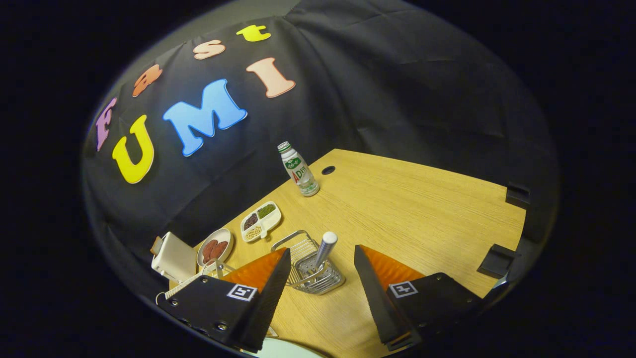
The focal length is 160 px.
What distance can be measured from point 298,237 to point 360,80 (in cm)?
78.4

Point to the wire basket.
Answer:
(312,271)

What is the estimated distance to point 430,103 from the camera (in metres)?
0.44

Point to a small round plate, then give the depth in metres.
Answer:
(214, 247), 0.440 metres

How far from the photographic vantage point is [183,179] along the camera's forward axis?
1.753 feet

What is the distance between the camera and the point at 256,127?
66.6cm

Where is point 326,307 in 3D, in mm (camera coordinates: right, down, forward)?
(6, 219, 185)

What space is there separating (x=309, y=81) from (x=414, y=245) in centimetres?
89.2

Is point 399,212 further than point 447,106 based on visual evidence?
No

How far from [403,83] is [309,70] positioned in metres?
0.49

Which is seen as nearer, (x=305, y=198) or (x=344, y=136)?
(x=305, y=198)

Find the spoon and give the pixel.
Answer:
[324,251]

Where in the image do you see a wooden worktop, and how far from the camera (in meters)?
[407,219], 0.268 meters

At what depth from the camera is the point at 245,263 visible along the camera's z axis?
35.1 cm

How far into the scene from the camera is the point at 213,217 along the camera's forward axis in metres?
0.64

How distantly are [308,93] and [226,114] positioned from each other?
418 millimetres

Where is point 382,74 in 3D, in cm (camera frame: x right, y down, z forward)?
(25.7, -55.0, 50.6)

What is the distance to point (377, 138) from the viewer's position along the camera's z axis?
0.77 metres

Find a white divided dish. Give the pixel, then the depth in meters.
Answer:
[261, 222], 0.467 meters

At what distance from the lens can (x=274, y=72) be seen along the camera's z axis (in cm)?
59.9

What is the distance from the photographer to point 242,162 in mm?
677

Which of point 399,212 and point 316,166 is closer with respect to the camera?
point 399,212

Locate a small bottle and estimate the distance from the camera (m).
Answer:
(298, 170), 0.441 m
